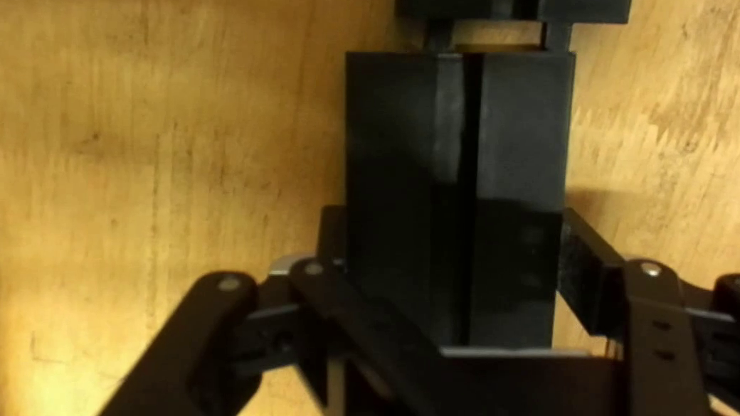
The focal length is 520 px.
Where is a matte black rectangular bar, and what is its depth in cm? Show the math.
Pixel: (529, 77)
Edges: (476, 196), (563, 201)
Size in pixels = sqrt((563 - 476)**2 + (201 - 196)**2) = 87 px
Actual size ~ 2.4 cm
Depth = focal length * actual size / size in pixels = 520 * 2.4 / 87 = 14.3 cm
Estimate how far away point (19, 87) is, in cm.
16.0
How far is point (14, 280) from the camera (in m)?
0.178
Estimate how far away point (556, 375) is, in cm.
9.0
